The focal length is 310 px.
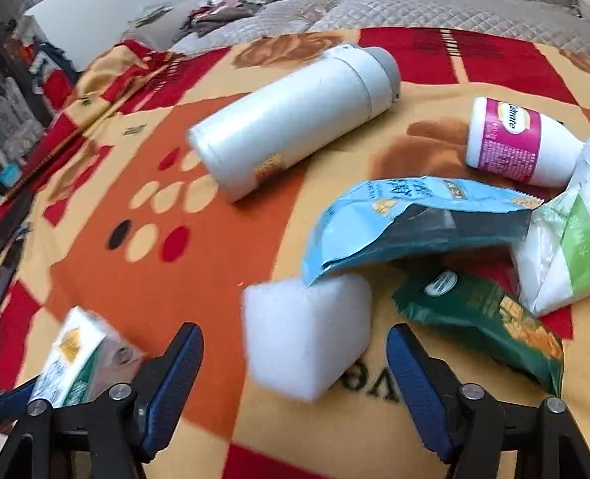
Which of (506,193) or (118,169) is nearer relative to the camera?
(506,193)

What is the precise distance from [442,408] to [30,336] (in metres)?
0.355

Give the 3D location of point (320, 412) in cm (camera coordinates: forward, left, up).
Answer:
(13.3, -1.3, -8.3)

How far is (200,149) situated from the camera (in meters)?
0.191

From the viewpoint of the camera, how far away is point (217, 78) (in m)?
0.428

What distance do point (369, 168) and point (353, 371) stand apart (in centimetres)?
13.9

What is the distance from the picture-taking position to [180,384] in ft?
0.285

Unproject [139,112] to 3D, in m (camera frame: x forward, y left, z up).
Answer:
(0.460, 0.267, 0.222)

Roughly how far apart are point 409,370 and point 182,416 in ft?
0.429

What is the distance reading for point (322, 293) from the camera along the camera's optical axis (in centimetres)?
10.6

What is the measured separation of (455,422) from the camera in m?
0.062

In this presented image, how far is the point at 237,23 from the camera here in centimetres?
103.2

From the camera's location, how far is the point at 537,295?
0.114m

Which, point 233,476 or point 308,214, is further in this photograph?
point 308,214

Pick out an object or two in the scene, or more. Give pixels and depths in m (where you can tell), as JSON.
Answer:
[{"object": "white foam block", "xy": [309, 335], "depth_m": 0.100}, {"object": "green wrapper", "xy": [489, 320], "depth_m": 0.106}, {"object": "white flask", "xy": [297, 125], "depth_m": 0.203}, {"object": "pink-labelled bottle", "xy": [514, 140], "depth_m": 0.144}, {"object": "white-green pouch", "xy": [575, 259]}, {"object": "blue wrapper", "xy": [413, 226], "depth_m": 0.113}]

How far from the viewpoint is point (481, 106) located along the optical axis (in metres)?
0.155

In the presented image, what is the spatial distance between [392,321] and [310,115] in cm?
14.4

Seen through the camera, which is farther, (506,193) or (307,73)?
(307,73)
